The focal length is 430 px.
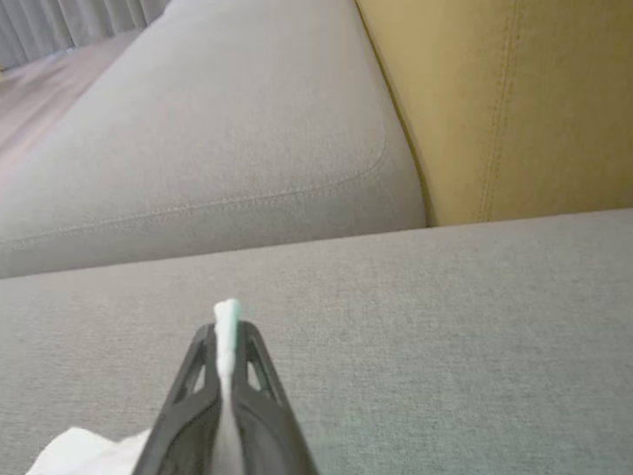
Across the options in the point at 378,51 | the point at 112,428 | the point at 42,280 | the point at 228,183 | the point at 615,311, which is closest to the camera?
the point at 112,428

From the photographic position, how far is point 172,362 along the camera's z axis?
217 millimetres

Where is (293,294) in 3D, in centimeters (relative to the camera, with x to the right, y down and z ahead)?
(-1.3, 3.4, 25.6)

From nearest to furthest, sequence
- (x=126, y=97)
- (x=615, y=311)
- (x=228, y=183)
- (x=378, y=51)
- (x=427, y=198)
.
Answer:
(x=615, y=311) < (x=228, y=183) < (x=427, y=198) < (x=126, y=97) < (x=378, y=51)

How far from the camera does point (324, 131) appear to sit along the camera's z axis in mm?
491

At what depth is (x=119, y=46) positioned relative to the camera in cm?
296.4

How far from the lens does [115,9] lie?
3.252 metres

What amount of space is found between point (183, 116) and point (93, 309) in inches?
13.56

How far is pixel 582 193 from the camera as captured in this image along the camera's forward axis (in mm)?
380

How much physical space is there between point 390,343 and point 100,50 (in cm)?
348.8

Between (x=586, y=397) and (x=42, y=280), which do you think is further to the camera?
(x=42, y=280)

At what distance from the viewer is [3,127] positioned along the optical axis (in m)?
2.061

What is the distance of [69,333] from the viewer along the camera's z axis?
24.8 centimetres

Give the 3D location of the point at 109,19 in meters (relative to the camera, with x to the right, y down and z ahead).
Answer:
(-1.577, -1.683, 3.288)

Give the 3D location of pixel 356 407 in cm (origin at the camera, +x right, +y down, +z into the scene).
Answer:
(1.8, 7.3, 18.6)

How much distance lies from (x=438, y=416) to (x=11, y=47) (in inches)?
170.87

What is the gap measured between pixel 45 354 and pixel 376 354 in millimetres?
196

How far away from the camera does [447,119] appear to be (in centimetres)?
42.9

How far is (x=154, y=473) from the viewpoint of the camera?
57mm

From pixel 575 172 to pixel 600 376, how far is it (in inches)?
8.64

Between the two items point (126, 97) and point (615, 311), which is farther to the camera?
point (126, 97)

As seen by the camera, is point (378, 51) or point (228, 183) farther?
point (378, 51)

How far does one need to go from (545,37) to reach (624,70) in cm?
5.4
